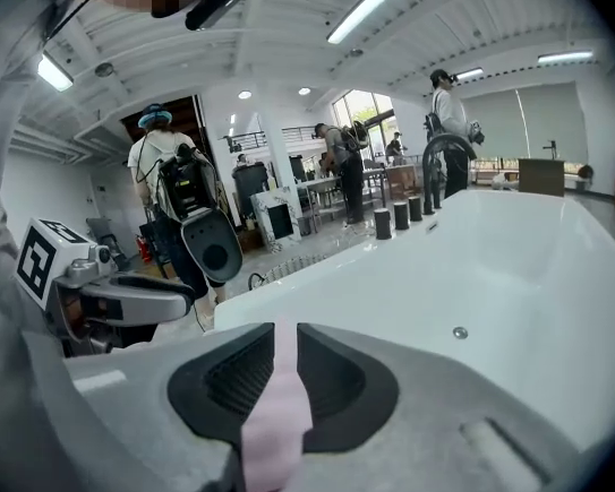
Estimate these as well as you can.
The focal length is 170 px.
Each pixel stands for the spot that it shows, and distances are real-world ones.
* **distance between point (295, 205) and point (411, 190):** 10.6 ft
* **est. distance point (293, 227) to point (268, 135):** 4.9 ft
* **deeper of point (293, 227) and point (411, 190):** point (411, 190)
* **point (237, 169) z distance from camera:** 8.1 ft
